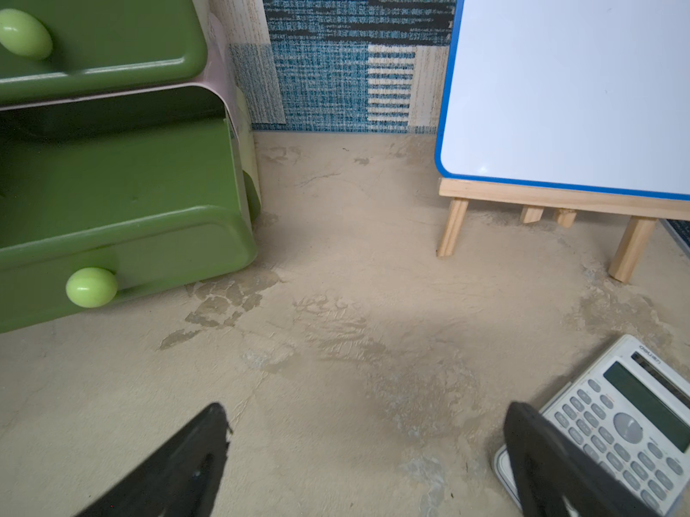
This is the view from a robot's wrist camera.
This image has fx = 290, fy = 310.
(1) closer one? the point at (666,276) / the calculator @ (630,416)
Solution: calculator @ (630,416)
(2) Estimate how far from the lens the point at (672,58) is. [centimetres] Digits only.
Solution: 19.3
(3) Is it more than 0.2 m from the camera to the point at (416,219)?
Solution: yes
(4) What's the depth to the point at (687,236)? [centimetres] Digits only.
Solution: 35.9
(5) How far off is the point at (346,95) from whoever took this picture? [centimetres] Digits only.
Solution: 47.3
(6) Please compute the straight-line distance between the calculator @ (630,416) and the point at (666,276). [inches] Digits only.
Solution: 7.0
